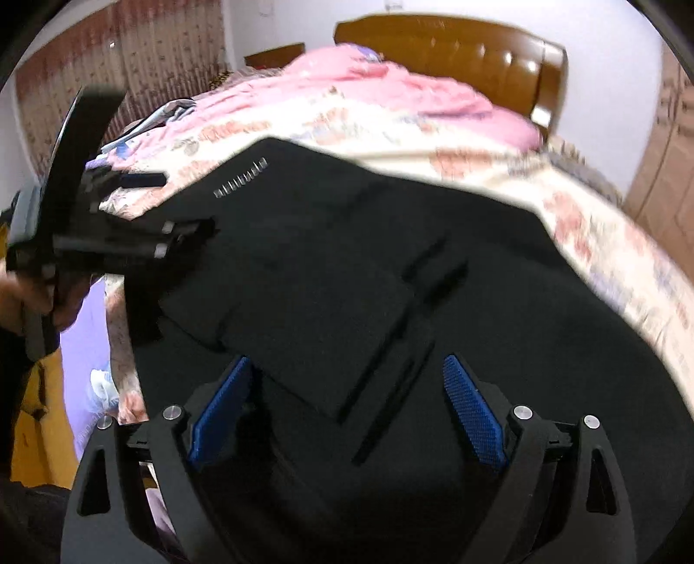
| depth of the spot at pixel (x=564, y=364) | 11.3cm. |
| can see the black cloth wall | Nope. |
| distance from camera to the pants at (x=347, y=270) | 13.2cm. |
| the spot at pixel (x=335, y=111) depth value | 49.4cm. |
